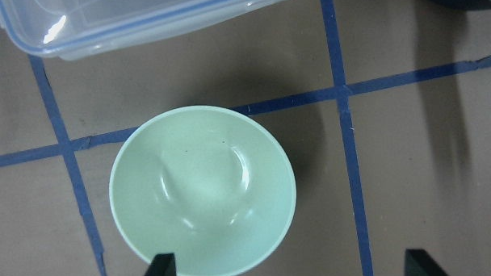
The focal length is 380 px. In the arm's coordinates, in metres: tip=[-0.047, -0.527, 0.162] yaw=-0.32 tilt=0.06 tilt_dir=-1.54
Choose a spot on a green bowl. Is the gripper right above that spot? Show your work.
Green bowl: at (202, 194)
Spot straight below the gripper: (272, 172)
Error right in the image ~ -0.060 m
Error up in the image ~ -0.029 m
Image right, in the arm's axes = (cos(yaw), sin(yaw)) = (cos(-0.32), sin(-0.32)) = (0.949, -0.315)
Image up, in the arm's axes = (-sin(yaw), cos(yaw)) = (0.315, 0.949)
Move = error right * image right + error up * image up = -0.060 * (0.949, -0.315) + (-0.029) * (0.315, 0.949) = (-0.066, -0.009) m
Goal = tip + move = (-0.047, -0.527) + (-0.066, -0.009) = (-0.113, -0.536) m
Length of the move = sqrt((-0.066)**2 + (-0.009)**2) = 0.067 m
Lined up (within 0.02 m)? 0.067 >= 0.02, so no
